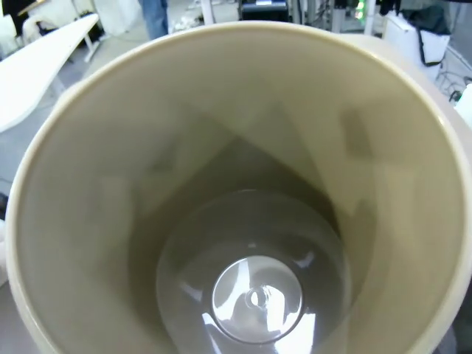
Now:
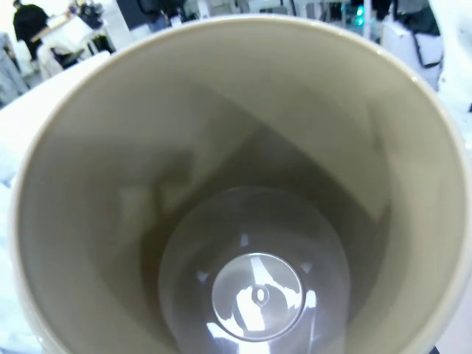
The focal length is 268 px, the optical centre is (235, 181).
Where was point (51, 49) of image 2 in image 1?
[37, 22]
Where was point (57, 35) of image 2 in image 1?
[44, 8]
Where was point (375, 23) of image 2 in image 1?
[377, 17]
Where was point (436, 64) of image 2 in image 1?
[438, 63]
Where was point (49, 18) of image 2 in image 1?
out of view
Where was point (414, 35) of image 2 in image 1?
[419, 32]
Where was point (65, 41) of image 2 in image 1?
[51, 15]
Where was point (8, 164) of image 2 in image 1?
out of view
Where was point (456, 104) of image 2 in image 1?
out of view
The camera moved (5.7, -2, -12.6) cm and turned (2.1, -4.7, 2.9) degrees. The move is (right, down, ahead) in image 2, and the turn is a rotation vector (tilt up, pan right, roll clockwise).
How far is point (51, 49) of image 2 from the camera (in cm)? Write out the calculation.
In image 1: (37, 22)
Lens distortion: too large to triangulate
Depth by eye ≈ 268.5 cm
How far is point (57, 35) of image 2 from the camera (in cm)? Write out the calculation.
In image 1: (44, 8)
Lens distortion: too large to triangulate
Depth by eye ≈ 265.0 cm
